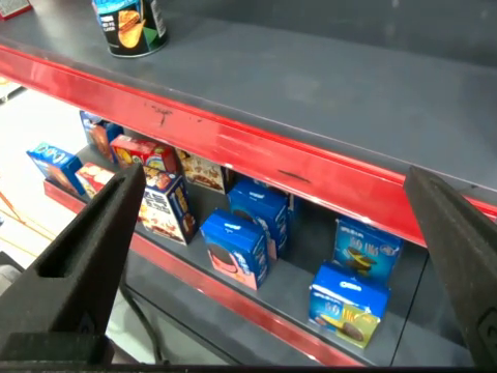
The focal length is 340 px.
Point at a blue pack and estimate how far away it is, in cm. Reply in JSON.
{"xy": [348, 298], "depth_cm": 45.8}
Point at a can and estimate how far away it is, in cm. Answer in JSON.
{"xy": [132, 22], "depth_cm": 33.0}
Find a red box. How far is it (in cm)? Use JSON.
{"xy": [145, 151], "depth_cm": 75.1}
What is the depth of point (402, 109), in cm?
25.5
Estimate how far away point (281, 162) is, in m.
0.260
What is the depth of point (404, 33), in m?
0.330
